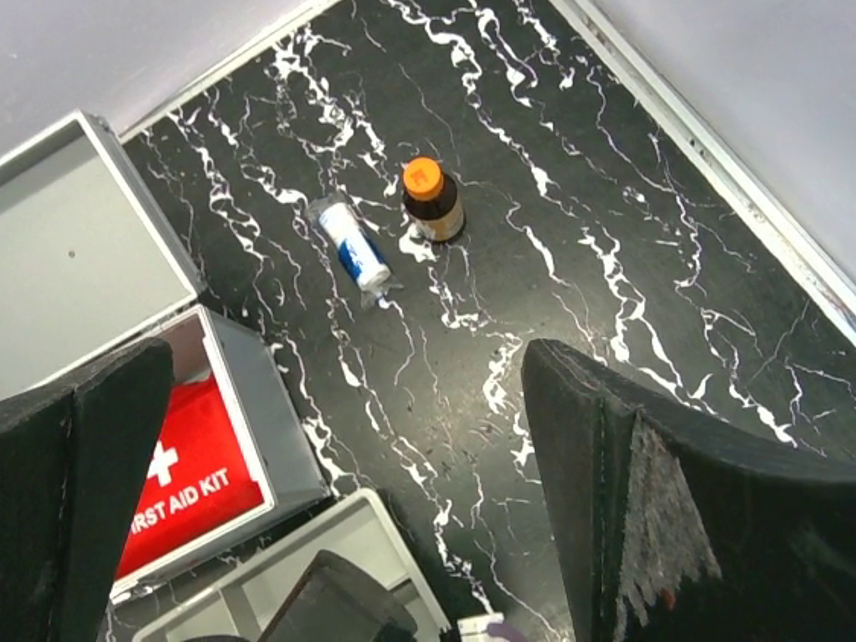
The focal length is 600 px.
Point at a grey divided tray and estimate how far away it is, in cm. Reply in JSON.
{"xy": [355, 528], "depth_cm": 48.8}
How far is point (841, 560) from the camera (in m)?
0.055
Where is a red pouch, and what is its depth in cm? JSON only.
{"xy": [200, 488], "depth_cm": 48.9}
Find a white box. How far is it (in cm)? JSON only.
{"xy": [47, 261], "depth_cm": 47.7}
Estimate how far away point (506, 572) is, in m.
0.454
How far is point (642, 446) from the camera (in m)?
0.087
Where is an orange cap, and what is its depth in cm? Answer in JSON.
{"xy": [424, 177], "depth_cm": 45.3}
